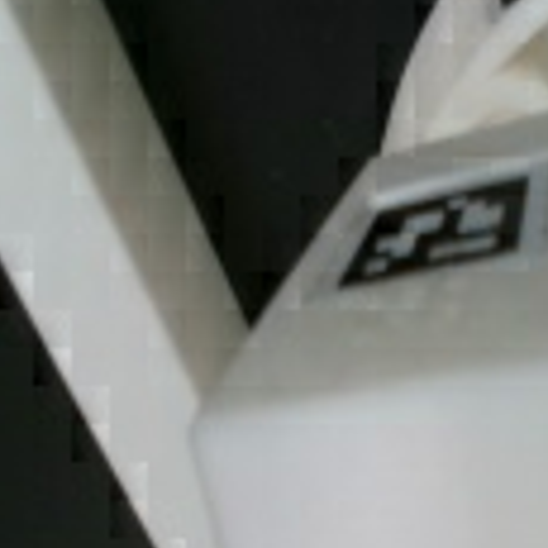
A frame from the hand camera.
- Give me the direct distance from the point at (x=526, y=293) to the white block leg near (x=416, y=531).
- 1.5 cm
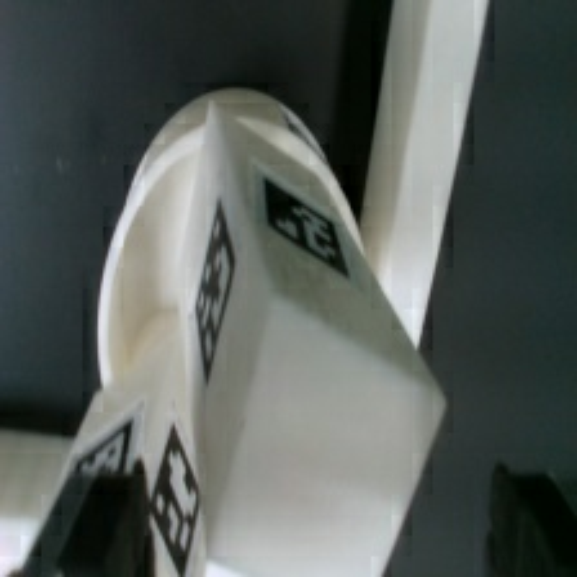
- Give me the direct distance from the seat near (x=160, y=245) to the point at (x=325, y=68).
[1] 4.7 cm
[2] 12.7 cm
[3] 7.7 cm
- [3] 7.7 cm
